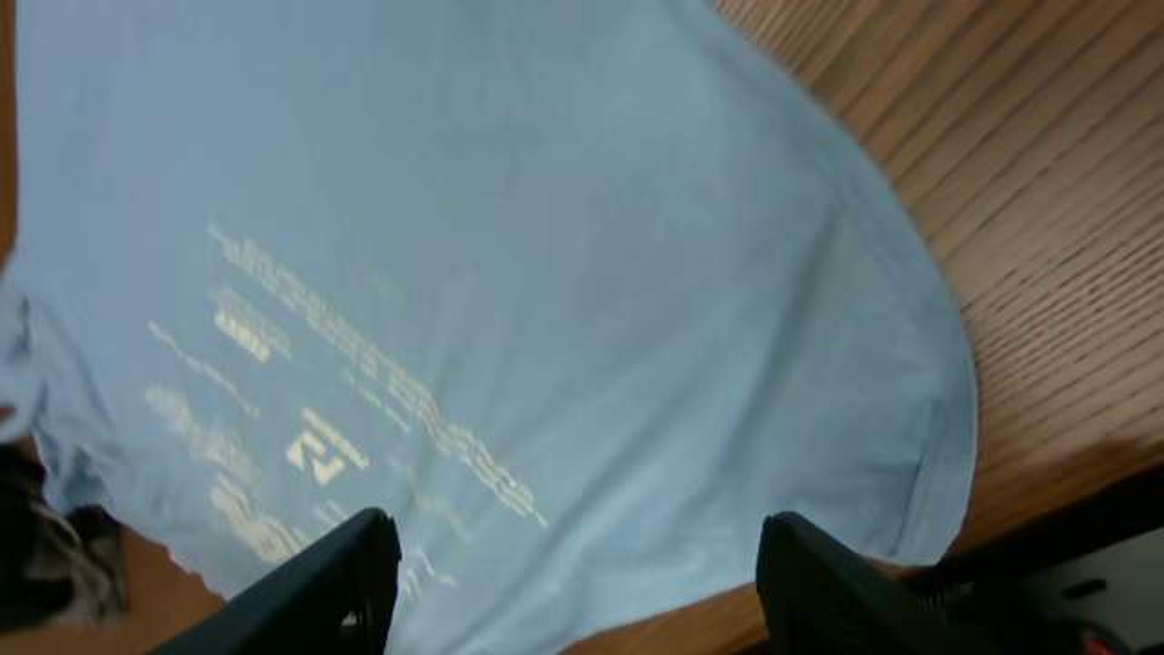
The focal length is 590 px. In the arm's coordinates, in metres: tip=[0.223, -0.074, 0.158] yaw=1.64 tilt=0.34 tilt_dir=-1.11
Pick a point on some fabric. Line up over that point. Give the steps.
Fabric: pixel (470, 266)
Going straight down, the gripper lands at: (715, 197)
Gap right in the picture ≈ -0.114 m
Gap up in the picture ≈ -0.049 m
Picture right, in the arm's axes = (cos(yaw), sin(yaw)) = (cos(1.64), sin(1.64)) = (-0.069, 0.998)
Picture up, in the arm's axes = (-sin(yaw), cos(yaw)) = (-0.998, -0.069)
Move = gap right · picture right + gap up · picture up = -0.114 · (-0.069, 0.998) + (-0.049) · (-0.998, -0.069) = (0.057, -0.110) m
Goal = tip + move = (0.223, -0.074) + (0.057, -0.110) = (0.280, -0.184) m
Length of the move = √(0.057² + (-0.110)²) = 0.124 m
Lined up before moving (within 0.02 m)? 0.124 ≥ 0.02, so no
